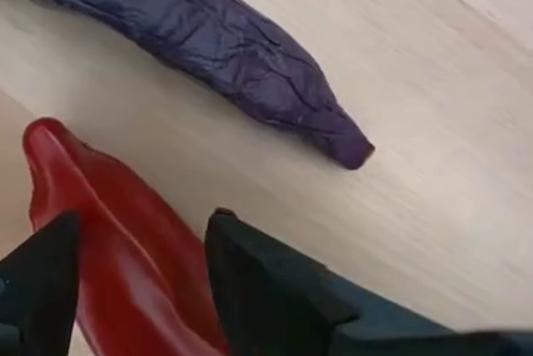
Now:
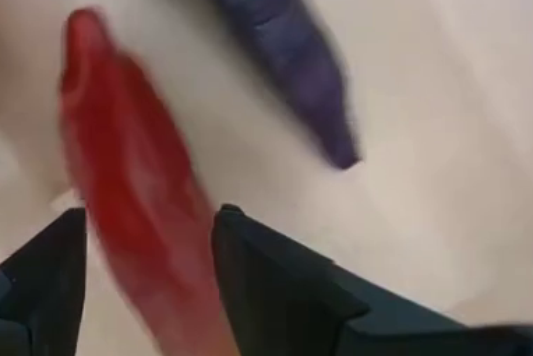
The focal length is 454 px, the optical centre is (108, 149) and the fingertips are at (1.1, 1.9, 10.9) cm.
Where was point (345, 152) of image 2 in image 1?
[350, 145]
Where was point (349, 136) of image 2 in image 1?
[345, 126]
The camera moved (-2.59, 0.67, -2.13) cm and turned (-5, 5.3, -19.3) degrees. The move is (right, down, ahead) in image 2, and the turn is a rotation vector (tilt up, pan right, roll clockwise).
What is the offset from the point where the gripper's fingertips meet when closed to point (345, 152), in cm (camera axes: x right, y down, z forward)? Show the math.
Same point in image 1: (350, 145)
Lens distortion: small
Corrected for the turn = (350, 145) rotated by (5, -5.3, 19.3) degrees = (293, 177)
Parallax in x = 293 − 345 = -52 px
Pixels from centre = 293 − 108 = 185 px
Depth = (focal length × move right − pixels from centre × move ahead) ÷ parallax = (454 × (-2.59) − 185 × (-2.13)) ÷ (-52) = (-1175.86 − (-394.05)) ÷ (-52) = -781.81 ÷ (-52) = 15.0 cm
Right of the camera = (x − centre x) × depth ÷ focal length = (345 − 108) × 15.0 ÷ 454 = 7.8 cm
Down from the camera = (y − centre y) × depth ÷ focal length = (152 − 149) × 15.0 ÷ 454 = 0.1 cm
Offset = (right, down, depth) − fingertips = (7.8, 0.1, 15.0) − (1.1, 1.9, 10.9) = (6.7, -1.8, 4.1) cm
If I closed now, would that point be between the fingertips? no
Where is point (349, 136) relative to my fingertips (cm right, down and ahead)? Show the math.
Same point in image 1: (345, 126)
Lens distortion: small
Corrected for the turn = (345, 126) rotated by (5, -5.3, 19.3) degrees = (296, 158)
Parallax in x = 296 − 349 = -53 px
Pixels from centre = 296 − 108 = 188 px
Depth = (focal length × move right − pixels from centre × move ahead) ÷ parallax = (454 × (-2.59) − 188 × (-2.13)) ÷ (-53) = (-1175.86 − (-400.44)) ÷ (-53) = -775.42 ÷ (-53) = 14.6 cm
Right of the camera = (x − centre x) × depth ÷ focal length = (349 − 108) × 14.6 ÷ 454 = 7.8 cm
Down from the camera = (y − centre y) × depth ÷ focal length = (136 − 149) × 14.6 ÷ 454 = -0.4 cm
Offset = (right, down, depth) − fingertips = (7.8, -0.4, 14.6) − (1.1, 1.9, 10.9) = (6.7, -2.3, 3.7) cm
If I closed now, would that point be between the fingertips? no
